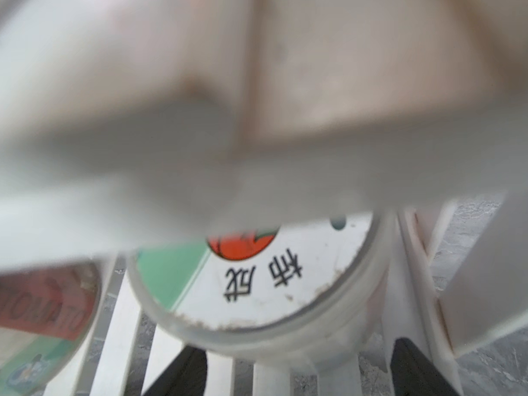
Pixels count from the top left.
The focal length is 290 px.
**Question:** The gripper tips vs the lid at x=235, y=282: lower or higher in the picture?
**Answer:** Lower.

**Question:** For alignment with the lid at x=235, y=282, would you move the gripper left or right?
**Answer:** Left.

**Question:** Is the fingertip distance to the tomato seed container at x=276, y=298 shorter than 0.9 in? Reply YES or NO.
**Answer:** NO.

